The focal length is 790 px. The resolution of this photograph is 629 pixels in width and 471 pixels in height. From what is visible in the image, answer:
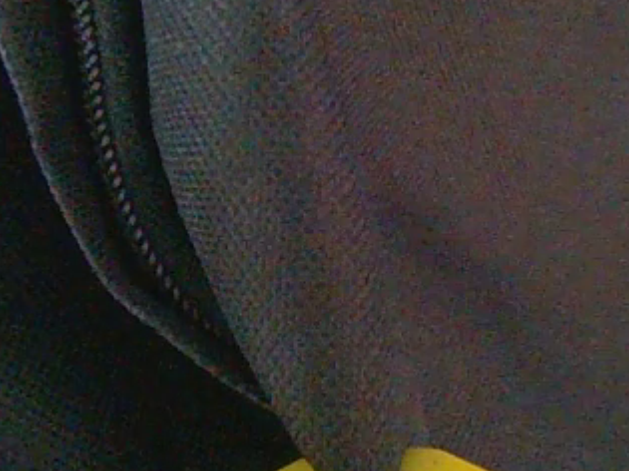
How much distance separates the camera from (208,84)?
0.239ft

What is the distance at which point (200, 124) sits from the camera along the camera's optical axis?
73 mm

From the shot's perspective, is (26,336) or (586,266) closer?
(26,336)

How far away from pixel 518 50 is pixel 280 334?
0.08 meters

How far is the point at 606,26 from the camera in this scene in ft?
0.48

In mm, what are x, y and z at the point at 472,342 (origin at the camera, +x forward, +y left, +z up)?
(137, -28, -19)

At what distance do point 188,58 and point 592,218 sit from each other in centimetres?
11.1

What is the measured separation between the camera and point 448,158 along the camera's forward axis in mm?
128

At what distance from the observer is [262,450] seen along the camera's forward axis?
9.8cm

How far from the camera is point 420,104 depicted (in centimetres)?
12.2

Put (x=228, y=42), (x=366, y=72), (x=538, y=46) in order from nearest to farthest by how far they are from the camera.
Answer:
(x=228, y=42), (x=366, y=72), (x=538, y=46)

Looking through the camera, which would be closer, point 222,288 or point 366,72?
point 222,288

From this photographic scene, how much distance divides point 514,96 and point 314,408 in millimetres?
81

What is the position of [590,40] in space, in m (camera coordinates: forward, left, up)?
(0.146, -0.053, 0.038)

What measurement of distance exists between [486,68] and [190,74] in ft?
0.24

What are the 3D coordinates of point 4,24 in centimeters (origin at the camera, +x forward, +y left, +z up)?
(7.4, 2.9, 2.0)

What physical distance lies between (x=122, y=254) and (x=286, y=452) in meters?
0.03

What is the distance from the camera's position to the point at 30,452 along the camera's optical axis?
8.4 centimetres

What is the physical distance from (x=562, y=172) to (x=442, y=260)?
3.7cm

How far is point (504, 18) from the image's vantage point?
13.2 centimetres

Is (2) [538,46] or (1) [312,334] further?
(2) [538,46]

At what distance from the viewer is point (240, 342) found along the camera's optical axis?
7.7 cm

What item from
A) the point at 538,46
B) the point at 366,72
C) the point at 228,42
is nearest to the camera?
the point at 228,42
